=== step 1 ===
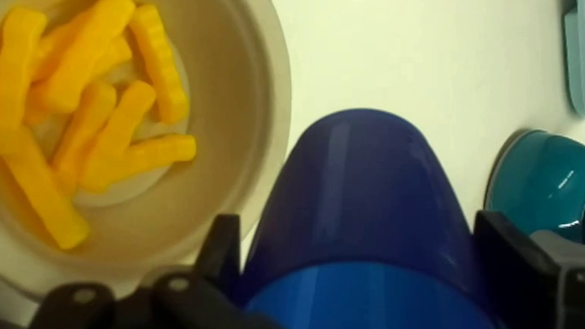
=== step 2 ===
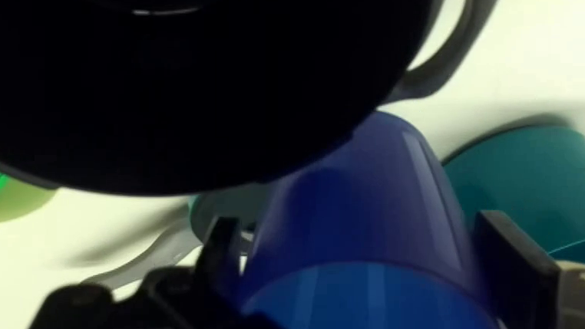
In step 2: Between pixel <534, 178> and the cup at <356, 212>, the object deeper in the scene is pixel <534, 178>.
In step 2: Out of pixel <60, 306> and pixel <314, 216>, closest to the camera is pixel <60, 306>.
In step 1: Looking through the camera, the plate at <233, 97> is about 26.1 cm away.
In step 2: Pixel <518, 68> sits 30.4 cm from the camera.
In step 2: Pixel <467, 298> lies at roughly 13.3 cm from the camera.
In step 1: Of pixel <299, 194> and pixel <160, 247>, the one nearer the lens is pixel <299, 194>.
